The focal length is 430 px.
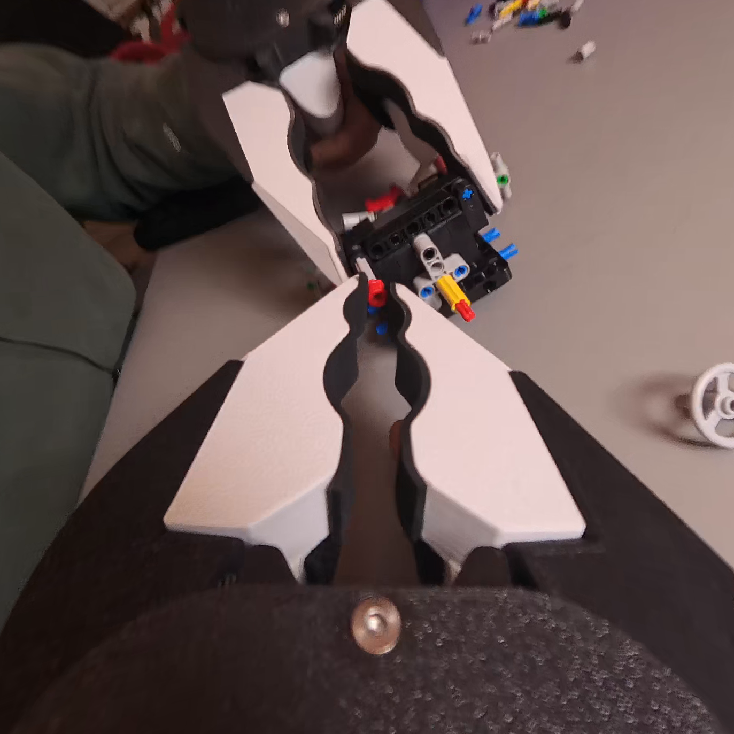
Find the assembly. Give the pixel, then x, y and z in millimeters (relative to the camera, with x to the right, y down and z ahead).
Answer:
(426, 237), at (23, -50, 159)

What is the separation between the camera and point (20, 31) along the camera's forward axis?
2.914ft

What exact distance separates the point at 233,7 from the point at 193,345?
7.50 inches

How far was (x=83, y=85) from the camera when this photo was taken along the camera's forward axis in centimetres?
33.7

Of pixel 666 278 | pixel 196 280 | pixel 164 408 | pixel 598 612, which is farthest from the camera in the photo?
pixel 196 280

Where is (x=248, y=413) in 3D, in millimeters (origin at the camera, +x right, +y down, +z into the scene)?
(-23, 8, 85)

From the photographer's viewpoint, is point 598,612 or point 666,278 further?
point 666,278

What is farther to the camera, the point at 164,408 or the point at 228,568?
the point at 164,408

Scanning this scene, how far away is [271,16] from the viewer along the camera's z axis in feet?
0.54

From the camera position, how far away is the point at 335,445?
0.08 meters

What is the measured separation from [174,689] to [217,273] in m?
0.31

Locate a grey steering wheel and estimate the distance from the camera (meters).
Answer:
(731, 405), 0.128 meters

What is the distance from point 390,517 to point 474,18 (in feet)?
1.32

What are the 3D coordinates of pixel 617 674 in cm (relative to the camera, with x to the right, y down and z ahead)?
(2.7, 3.2, 4.9)

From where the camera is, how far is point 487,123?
0.26m

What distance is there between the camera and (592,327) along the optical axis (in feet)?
0.53

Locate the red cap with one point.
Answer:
(376, 291)

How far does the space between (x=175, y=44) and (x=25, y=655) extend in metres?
1.21

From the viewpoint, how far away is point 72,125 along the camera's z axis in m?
0.34

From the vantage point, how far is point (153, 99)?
309mm
